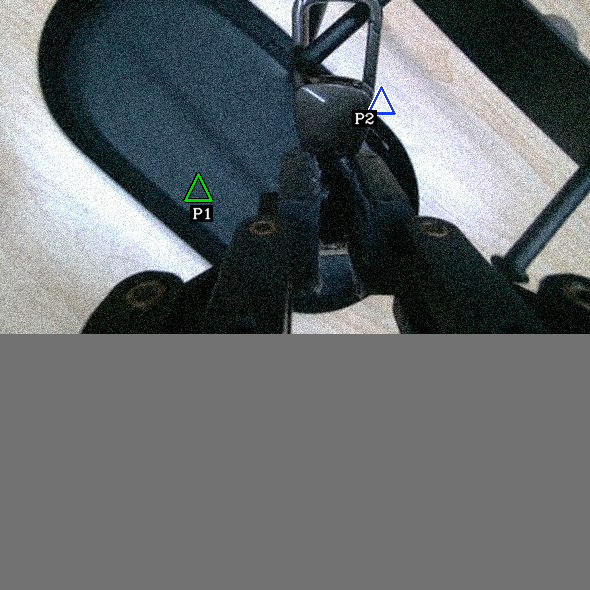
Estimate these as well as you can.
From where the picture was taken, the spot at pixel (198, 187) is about 10.1 inches away.
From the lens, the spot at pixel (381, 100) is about 10.8 inches away.
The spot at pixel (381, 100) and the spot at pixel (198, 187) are 6.3 inches apart.
